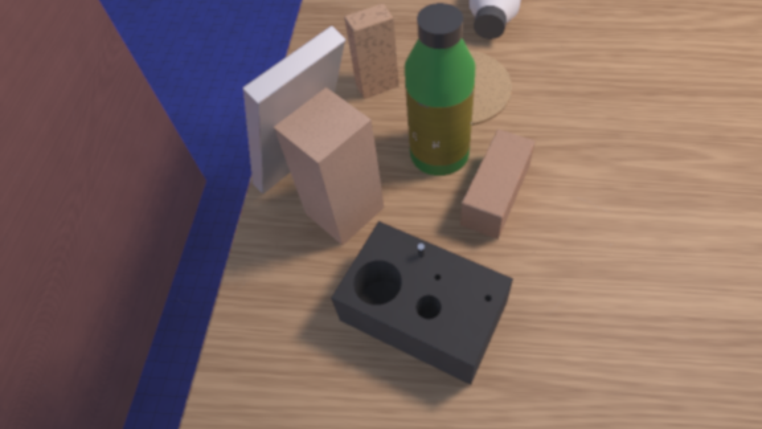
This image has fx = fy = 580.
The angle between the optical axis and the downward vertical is 31 deg.
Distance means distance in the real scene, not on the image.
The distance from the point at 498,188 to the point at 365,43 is 16.4 centimeters.
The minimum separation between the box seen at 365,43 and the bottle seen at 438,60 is 5.8 centimeters.
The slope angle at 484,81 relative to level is 0 deg.
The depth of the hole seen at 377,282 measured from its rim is 3.4 centimeters.
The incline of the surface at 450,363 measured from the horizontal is 89 deg.
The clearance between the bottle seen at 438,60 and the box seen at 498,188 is 1.8 centimeters.
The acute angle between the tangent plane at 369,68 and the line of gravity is 0 deg.
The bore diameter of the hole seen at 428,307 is 1.7 centimeters.
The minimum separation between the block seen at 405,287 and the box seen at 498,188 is 4.3 centimeters.
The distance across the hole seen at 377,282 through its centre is 3.2 centimeters.
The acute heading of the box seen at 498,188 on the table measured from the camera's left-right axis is 64 deg.
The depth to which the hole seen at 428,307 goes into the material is 3.0 centimeters.
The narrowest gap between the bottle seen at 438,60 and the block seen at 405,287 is 7.6 centimeters.
